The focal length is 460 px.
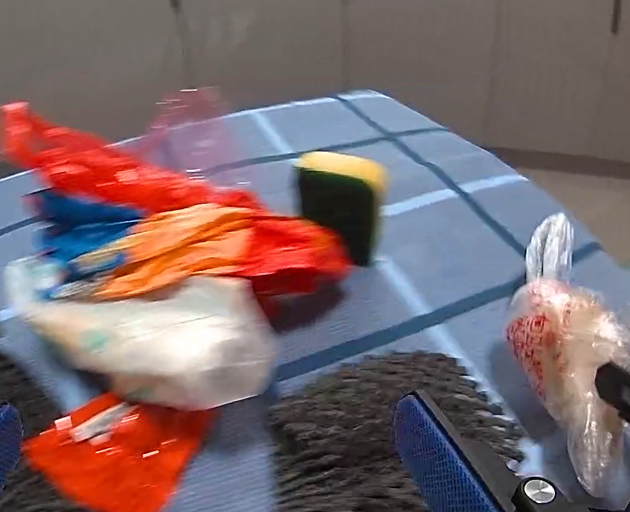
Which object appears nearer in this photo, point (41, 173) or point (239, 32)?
point (41, 173)

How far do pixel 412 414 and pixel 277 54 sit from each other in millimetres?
1175

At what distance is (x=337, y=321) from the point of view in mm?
270

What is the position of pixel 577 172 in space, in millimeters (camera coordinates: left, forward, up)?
(-910, 1363, 278)

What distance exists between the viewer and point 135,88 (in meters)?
1.17

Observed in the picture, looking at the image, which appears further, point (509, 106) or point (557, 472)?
point (509, 106)

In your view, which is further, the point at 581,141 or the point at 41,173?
the point at 581,141

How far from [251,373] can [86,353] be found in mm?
75

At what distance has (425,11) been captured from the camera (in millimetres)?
1056

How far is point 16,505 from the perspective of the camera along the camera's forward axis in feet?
0.49

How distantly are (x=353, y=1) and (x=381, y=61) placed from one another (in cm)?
17.9

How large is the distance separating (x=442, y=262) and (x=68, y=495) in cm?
26.4

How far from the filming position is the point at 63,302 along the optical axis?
0.20 m

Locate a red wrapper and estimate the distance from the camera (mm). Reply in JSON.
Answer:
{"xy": [113, 459], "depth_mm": 183}

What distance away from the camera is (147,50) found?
1.10 m

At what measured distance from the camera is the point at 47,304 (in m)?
0.20

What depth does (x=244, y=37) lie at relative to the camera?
1098 millimetres

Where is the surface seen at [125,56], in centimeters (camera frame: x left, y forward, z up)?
(49.5, 110.6, 56.0)
